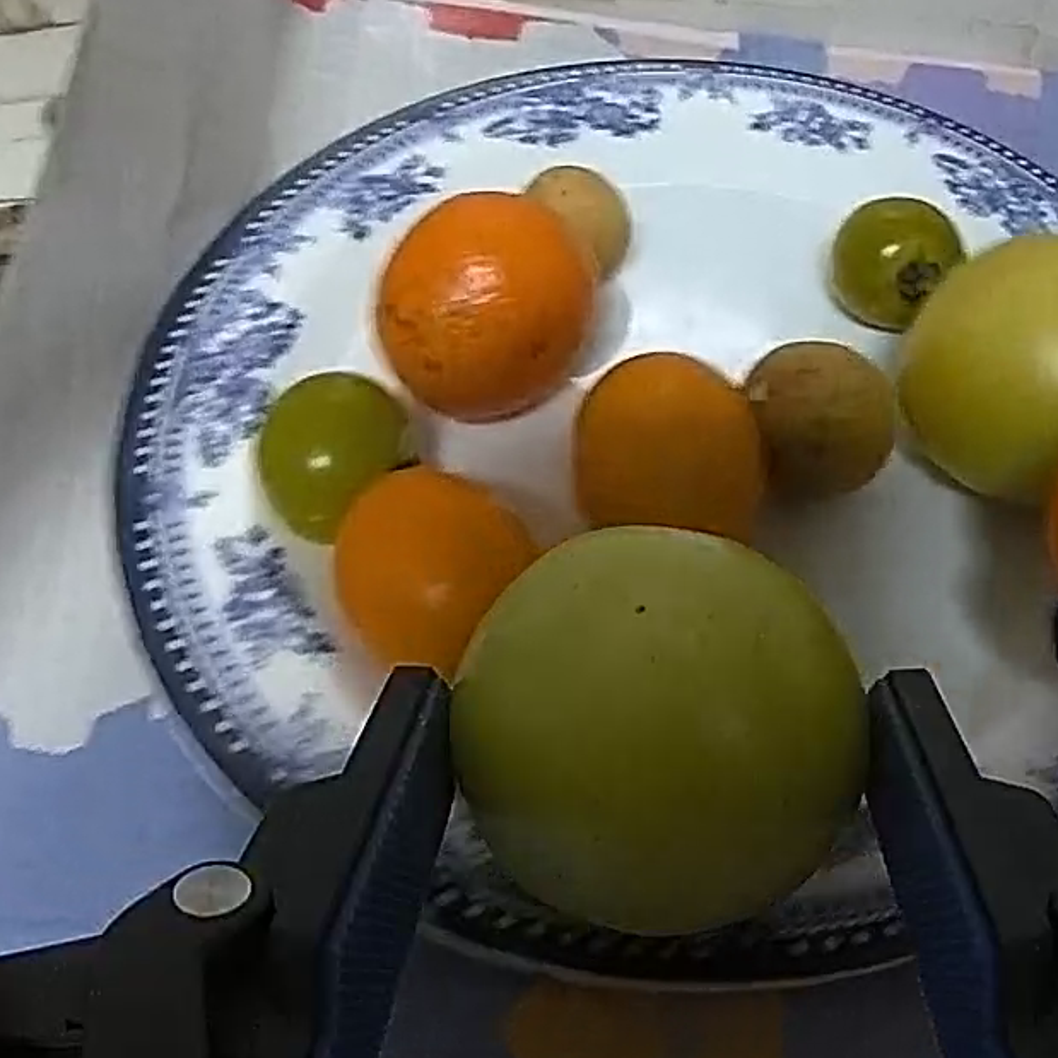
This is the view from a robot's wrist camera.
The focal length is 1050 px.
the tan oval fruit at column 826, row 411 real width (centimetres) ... 2.4
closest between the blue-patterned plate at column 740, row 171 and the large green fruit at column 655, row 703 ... large green fruit
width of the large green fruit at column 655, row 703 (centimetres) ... 4.4
